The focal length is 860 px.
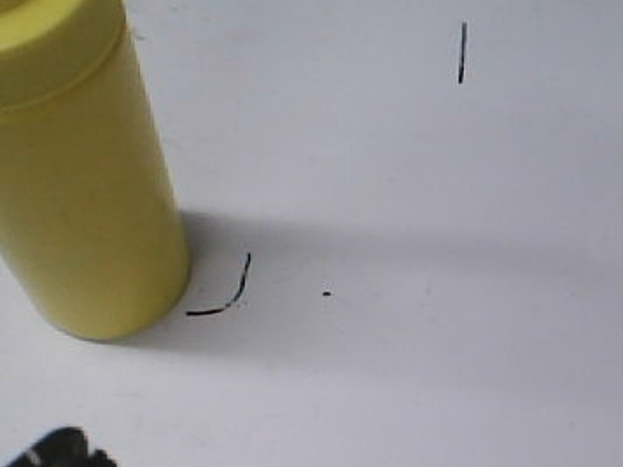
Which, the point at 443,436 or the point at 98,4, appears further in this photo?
the point at 443,436

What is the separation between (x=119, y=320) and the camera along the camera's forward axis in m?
0.328

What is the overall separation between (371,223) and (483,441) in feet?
0.338

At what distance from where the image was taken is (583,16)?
425 millimetres

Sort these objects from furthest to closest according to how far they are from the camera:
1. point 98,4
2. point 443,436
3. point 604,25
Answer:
point 604,25
point 443,436
point 98,4

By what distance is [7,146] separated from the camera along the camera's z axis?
8.94 inches

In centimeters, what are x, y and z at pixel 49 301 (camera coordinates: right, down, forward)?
(-9.3, 2.4, 31.5)

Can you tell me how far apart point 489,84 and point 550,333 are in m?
0.128

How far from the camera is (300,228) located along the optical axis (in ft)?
1.199

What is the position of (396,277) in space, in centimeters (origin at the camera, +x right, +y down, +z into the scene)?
(3.5, 1.8, 35.4)

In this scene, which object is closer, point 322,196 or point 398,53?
point 322,196

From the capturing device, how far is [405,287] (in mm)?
351

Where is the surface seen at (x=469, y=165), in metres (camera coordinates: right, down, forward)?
(0.071, -0.030, 0.381)

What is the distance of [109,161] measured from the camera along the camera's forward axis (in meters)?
0.251

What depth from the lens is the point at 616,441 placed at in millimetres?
318

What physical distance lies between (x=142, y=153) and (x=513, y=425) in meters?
0.169

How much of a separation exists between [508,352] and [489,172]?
0.086 meters

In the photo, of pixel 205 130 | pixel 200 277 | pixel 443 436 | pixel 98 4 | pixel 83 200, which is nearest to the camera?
pixel 98 4

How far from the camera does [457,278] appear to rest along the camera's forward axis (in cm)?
35.3

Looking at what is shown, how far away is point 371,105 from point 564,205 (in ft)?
0.323

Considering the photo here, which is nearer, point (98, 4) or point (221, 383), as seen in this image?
point (98, 4)

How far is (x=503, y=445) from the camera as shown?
318 millimetres

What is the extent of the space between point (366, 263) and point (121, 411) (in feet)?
0.369
